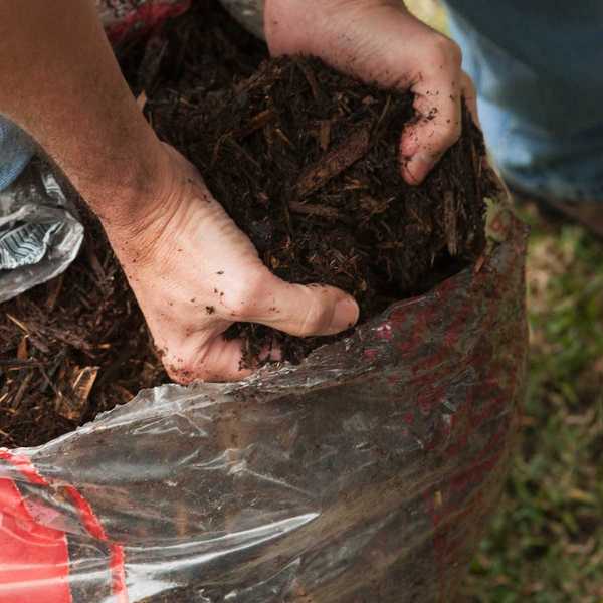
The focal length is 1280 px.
[request] Based on this photo, what's the distance between the wood chip seen at (335, 161) and point (225, 258) in m?
[reply] I'd say 0.104 metres.
[request] The wood chip seen at (335, 161): less than 1.6 metres from camera? Reply YES or NO.
[reply] YES
[request] Roughly how far is point (109, 108) from point (450, 444) in the actual scene in m?
[reply] That's roughly 0.294 metres.
[request] In this picture, how far from the camera is point (109, 108) in m?
[reply] 0.691 metres from the camera.
